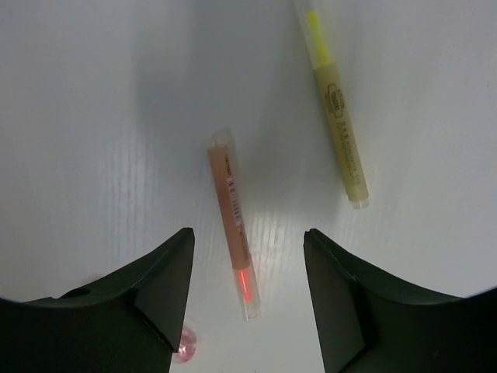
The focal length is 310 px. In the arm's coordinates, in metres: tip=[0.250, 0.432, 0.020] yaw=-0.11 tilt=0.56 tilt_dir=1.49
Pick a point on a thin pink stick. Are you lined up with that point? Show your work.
Thin pink stick: at (232, 225)
Going straight down, the gripper lands at: (250, 207)
Offset right in the picture: about -0.010 m
Offset up in the picture: about -0.009 m
Picture right, in the arm's axes = (cos(yaw), sin(yaw)) = (cos(-0.11), sin(-0.11)) = (0.994, -0.110)
Picture up, in the arm's axes = (-sin(yaw), cos(yaw)) = (0.110, 0.994)
Move = offset right * picture right + offset up * picture up = -0.010 * (0.994, -0.110) + (-0.009) * (0.110, 0.994) = (-0.011, -0.008) m
New position = tip + move = (0.250, 0.432) + (-0.011, -0.008) = (0.239, 0.424) m
Distance to move = sqrt((-0.011)^2 + (-0.008)^2) = 0.014 m
Lined up (within 0.02 m)? 0.014 < 0.02, so yes
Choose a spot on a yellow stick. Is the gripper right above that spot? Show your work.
Yellow stick: at (336, 113)
Going straight down, the gripper lands at: (250, 207)
Offset right in the picture: about 0.046 m
Offset up in the picture: about 0.055 m
Picture right, in the arm's axes = (cos(yaw), sin(yaw)) = (cos(-0.11), sin(-0.11)) = (0.994, -0.110)
Picture up, in the arm's axes = (-sin(yaw), cos(yaw)) = (0.110, 0.994)
Move = offset right * picture right + offset up * picture up = 0.046 * (0.994, -0.110) + 0.055 * (0.110, 0.994) = (0.052, 0.050) m
New position = tip + move = (0.250, 0.432) + (0.052, 0.050) = (0.302, 0.482) m
Distance to move = sqrt(0.052^2 + 0.050^2) = 0.072 m
Lined up (within 0.02 m)? 0.072 >= 0.02, so no
